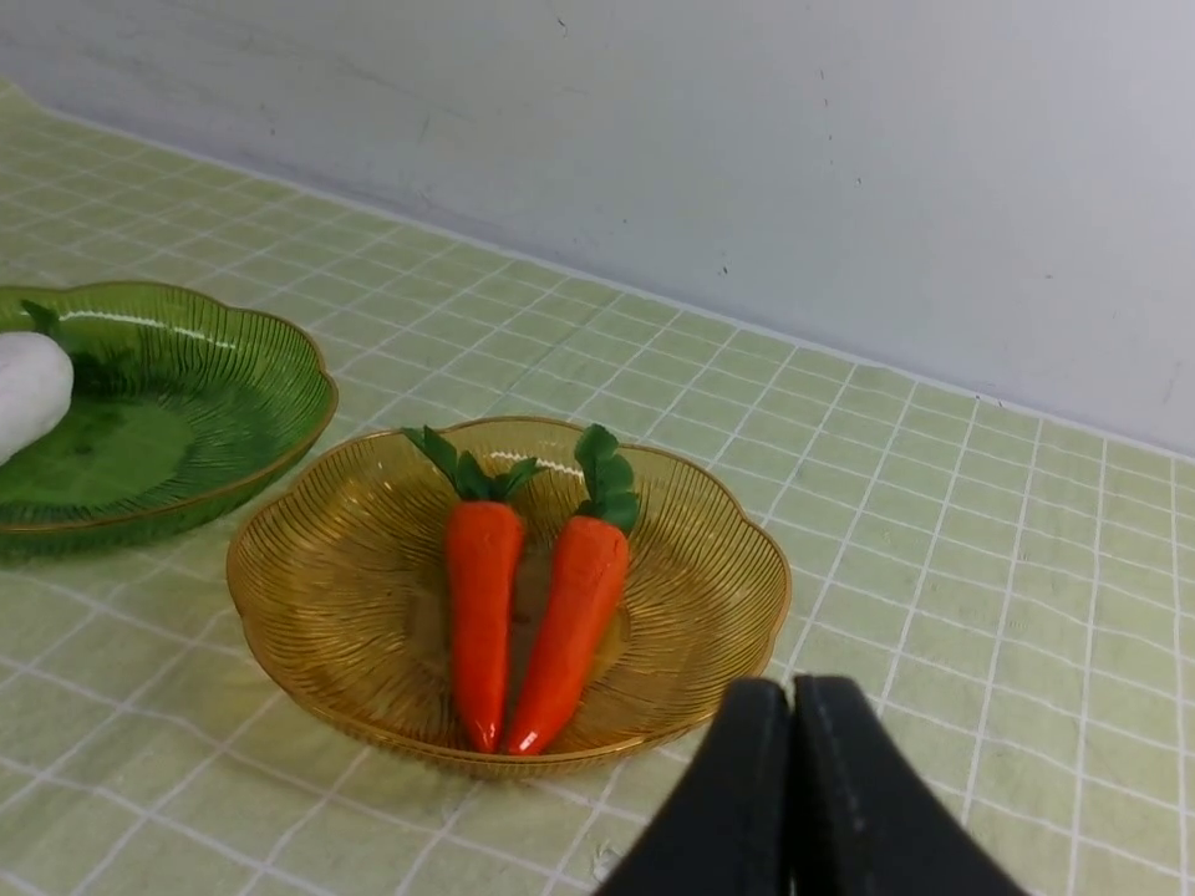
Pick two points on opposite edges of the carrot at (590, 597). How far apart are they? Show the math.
Real size ≈ 3.3 cm
Opposite edges: (549, 588), (617, 604)
Size in pixels = √((617 - 549)² + (604 - 588)²) = 70 px
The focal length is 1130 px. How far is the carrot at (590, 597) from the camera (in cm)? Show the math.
Distance from the camera = focal length · real size / size in pixels = 1130 · 3.3 / 70 = 53.3 cm
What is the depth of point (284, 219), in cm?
89.6
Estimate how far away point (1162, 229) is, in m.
0.768
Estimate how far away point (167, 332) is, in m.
0.660
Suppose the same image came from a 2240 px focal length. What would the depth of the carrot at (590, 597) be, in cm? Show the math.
Distance from the camera = focal length · real size / size in pixels = 2240 · 3.3 / 70 = 105.6 cm
